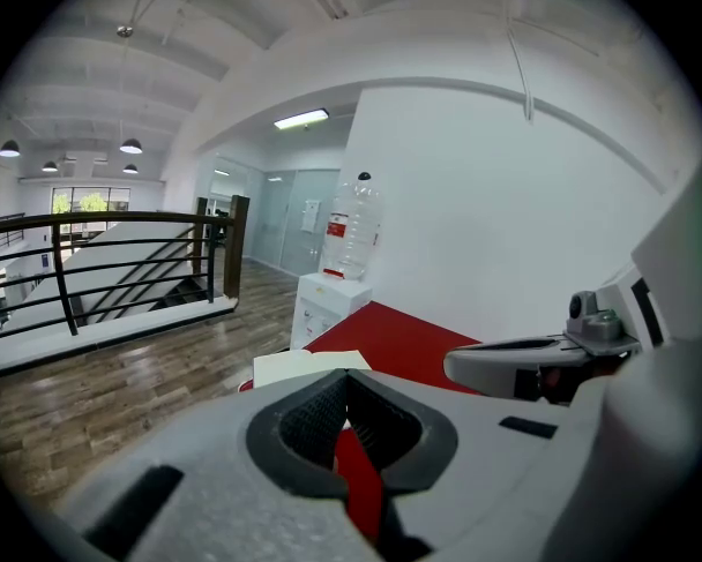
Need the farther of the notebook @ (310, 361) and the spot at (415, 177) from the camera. Of the notebook @ (310, 361) and the spot at (415, 177), the more distant from the viewpoint is the spot at (415, 177).
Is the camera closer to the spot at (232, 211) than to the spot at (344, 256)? no
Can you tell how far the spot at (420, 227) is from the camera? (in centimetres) From where the picture was taken, the spot at (420, 227) is about 83.1 cm away.
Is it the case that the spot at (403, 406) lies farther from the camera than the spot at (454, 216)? no
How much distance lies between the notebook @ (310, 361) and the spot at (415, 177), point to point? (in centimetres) The spot at (415, 177) lies at a distance from the notebook @ (310, 361) of about 95.6 cm.
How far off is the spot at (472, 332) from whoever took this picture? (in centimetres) The spot at (472, 332) lies at roughly 76.3 cm from the camera.
